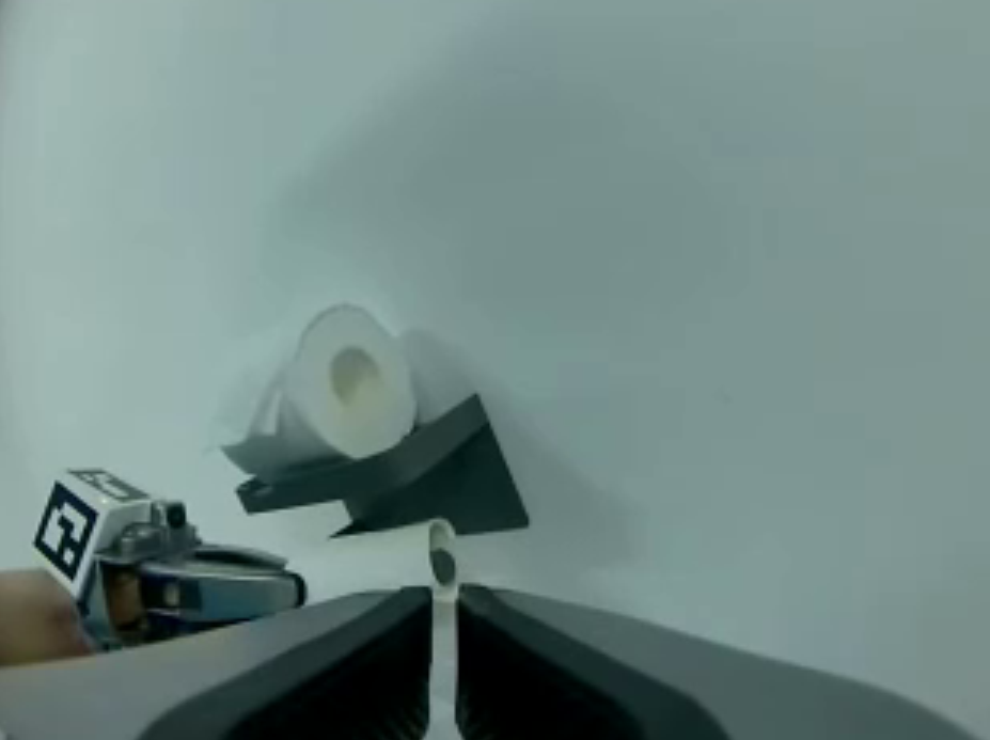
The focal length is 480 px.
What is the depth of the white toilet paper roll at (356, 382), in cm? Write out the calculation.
Real size: about 10.4 cm
Edge pixels: (296, 470), (390, 333)
Size in the image = sqrt((390 - 296)^2 + (470 - 333)^2) = 166 px
Depth = focal length * real size / size in the image = 480 * 10.4 / 166 = 30.1 cm
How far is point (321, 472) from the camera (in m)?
0.263
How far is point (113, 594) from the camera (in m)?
0.255
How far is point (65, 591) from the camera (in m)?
0.250
